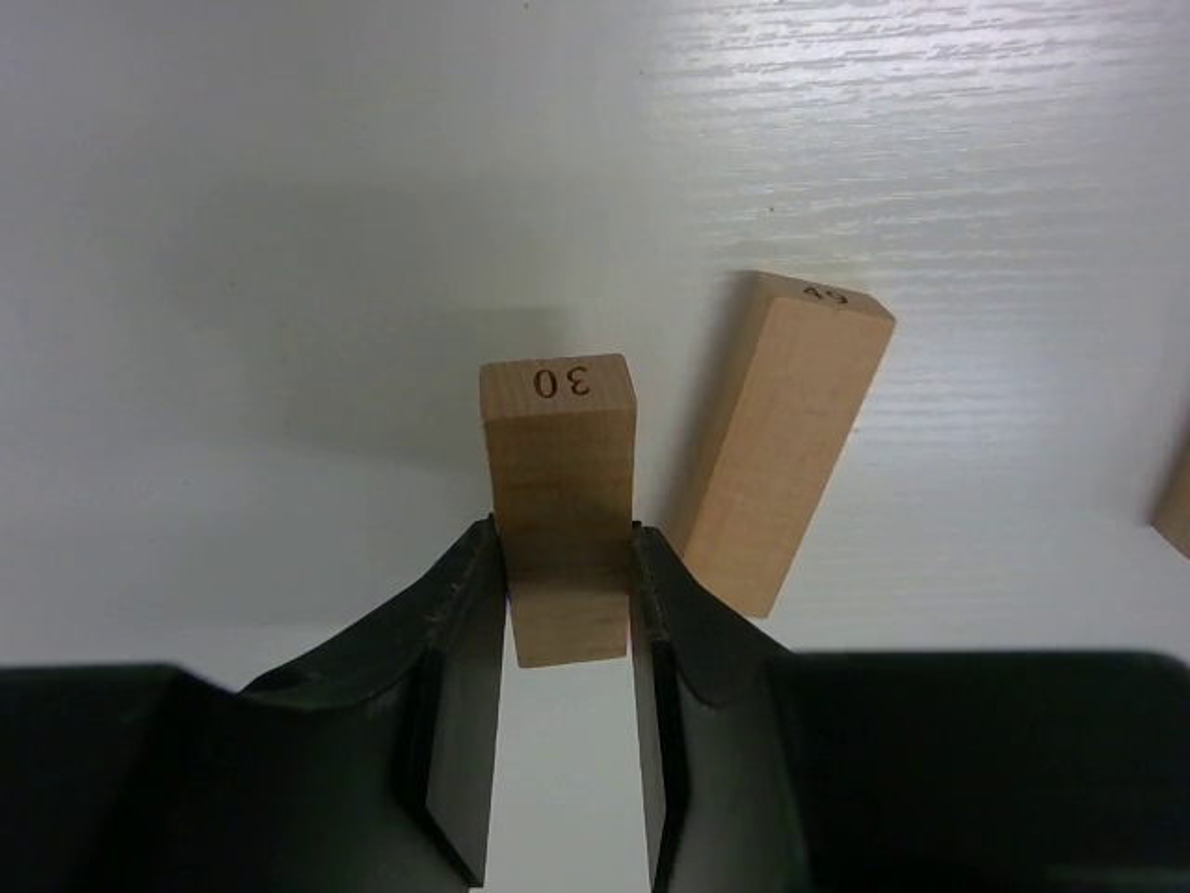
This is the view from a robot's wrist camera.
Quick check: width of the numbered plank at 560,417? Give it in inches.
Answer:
0.9 inches
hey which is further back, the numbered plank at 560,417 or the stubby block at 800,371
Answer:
The stubby block
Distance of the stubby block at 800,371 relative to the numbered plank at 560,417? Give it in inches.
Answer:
2.0 inches
